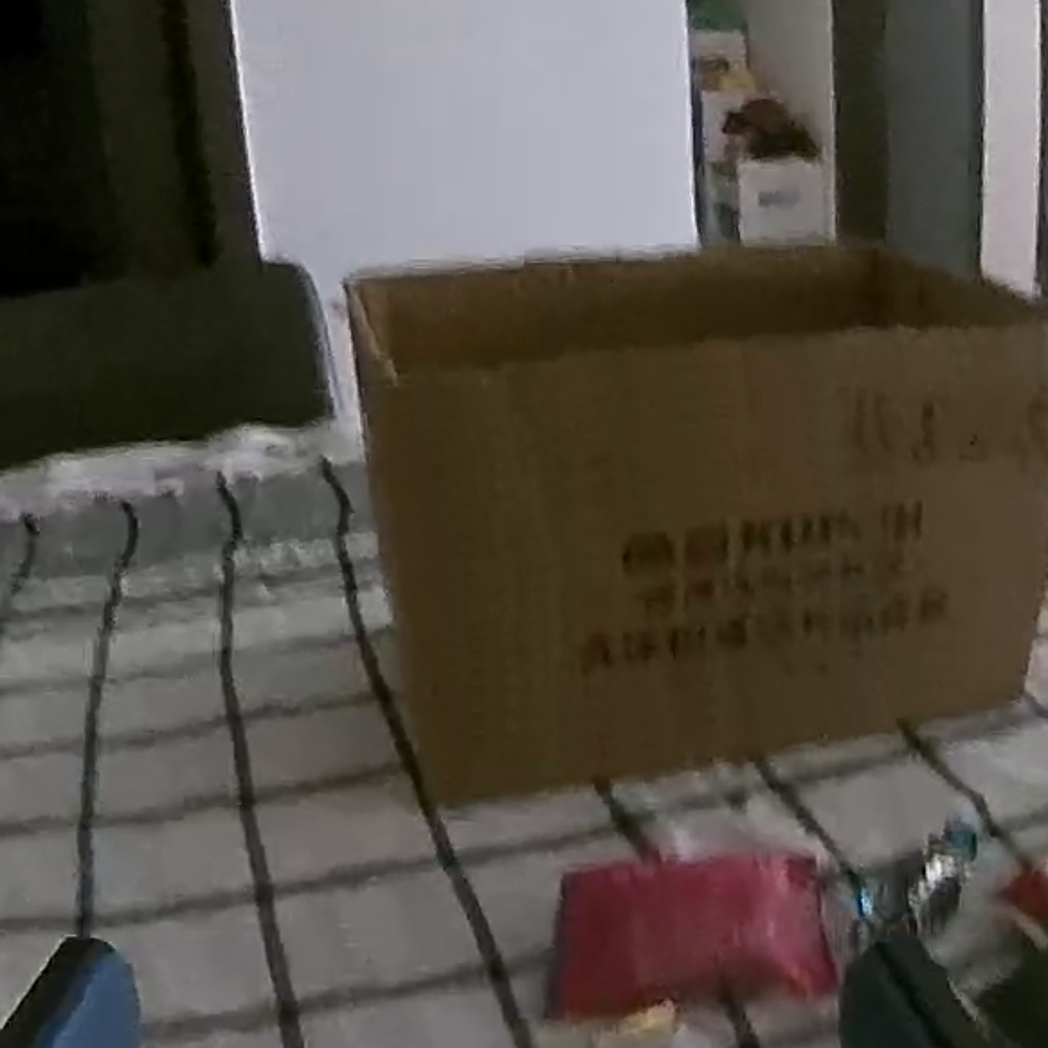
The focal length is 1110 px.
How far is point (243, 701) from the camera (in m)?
0.442
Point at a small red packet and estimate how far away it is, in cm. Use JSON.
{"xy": [645, 928], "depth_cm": 29.3}
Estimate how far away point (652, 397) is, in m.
0.303
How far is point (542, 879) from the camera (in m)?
0.340
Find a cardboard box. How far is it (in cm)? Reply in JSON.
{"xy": [715, 505], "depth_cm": 32.4}
